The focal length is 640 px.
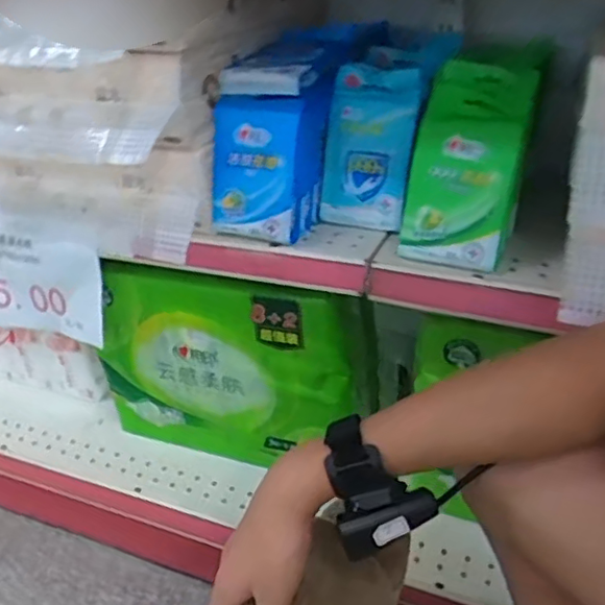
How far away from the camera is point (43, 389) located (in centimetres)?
98.7

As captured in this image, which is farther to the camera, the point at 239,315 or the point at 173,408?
the point at 173,408

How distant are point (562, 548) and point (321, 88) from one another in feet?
1.438

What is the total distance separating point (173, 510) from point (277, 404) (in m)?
0.194

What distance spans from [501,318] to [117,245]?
39.4 centimetres

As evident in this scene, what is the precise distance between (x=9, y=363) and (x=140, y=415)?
0.914ft

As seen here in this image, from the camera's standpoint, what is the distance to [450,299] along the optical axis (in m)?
0.544

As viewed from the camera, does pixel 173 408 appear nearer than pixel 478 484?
No

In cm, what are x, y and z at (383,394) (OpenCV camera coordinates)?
(9.2, 10.5, 72.9)

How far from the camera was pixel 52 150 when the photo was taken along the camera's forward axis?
23.78 inches

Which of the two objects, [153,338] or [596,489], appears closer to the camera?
[596,489]

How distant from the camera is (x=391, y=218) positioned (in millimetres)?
615

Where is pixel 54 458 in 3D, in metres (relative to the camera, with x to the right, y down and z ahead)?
(-0.338, 0.213, 0.870)

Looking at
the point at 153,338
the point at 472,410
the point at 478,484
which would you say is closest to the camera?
the point at 472,410

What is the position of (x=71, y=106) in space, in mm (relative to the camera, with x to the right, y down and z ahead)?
(-219, -185, 605)

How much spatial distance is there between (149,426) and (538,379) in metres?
0.615

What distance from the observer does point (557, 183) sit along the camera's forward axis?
0.801m

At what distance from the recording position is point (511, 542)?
44.1 cm

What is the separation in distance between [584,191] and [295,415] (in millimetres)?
401

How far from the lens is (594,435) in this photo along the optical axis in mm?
396

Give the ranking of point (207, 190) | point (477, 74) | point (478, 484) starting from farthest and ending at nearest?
1. point (207, 190)
2. point (477, 74)
3. point (478, 484)

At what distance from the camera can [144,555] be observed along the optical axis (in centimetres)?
93.4

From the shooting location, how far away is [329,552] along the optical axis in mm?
475
